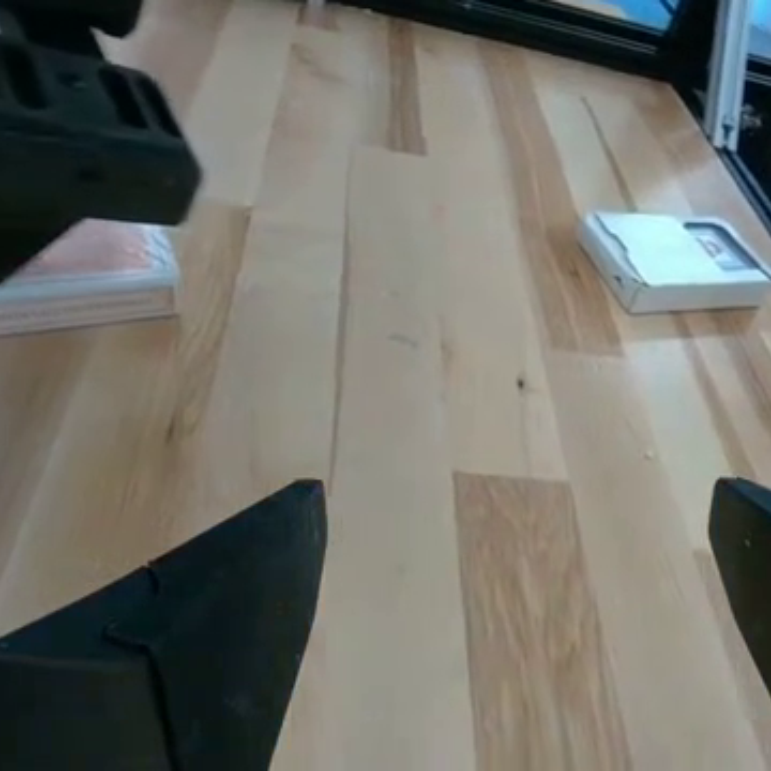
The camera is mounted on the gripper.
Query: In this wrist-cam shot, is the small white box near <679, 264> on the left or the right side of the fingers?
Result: right
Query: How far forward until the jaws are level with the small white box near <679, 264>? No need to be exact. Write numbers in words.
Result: twenty-six centimetres
